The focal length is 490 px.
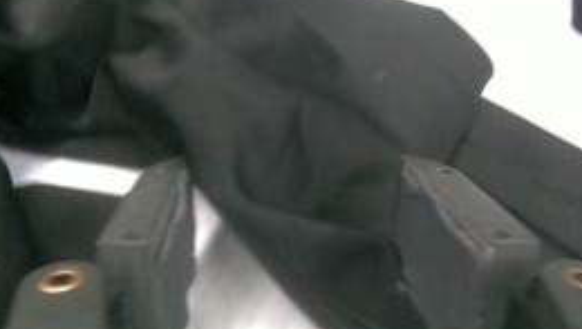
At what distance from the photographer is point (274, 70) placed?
0.177 m

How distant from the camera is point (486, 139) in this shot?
0.634 ft

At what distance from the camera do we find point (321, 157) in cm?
16.6

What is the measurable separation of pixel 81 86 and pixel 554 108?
0.174 metres

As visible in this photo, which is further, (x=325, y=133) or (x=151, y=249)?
(x=325, y=133)

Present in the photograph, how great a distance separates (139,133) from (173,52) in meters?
0.031

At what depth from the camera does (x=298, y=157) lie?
6.44 inches

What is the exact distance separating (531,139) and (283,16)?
0.108 m

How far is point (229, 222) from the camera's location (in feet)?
0.434

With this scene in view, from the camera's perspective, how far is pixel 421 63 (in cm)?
19.5

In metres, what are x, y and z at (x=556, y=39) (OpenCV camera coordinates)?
(0.114, -0.054, 0.220)

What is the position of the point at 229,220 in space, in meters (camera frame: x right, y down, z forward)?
(-0.017, 0.015, 0.132)

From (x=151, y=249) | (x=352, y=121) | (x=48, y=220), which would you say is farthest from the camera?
(x=352, y=121)

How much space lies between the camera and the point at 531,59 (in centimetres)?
20.8

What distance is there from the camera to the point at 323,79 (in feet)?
0.592

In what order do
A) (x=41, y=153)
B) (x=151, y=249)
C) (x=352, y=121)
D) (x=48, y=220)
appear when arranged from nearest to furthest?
(x=151, y=249), (x=48, y=220), (x=41, y=153), (x=352, y=121)

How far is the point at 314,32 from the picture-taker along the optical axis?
184 mm

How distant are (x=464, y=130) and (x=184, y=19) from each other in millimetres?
114

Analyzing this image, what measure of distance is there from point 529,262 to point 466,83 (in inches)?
5.37

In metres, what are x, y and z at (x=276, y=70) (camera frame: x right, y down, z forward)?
(-0.006, -0.034, 0.178)

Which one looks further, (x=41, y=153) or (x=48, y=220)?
(x=41, y=153)

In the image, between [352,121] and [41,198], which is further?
[352,121]

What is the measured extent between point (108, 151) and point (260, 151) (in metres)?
0.050
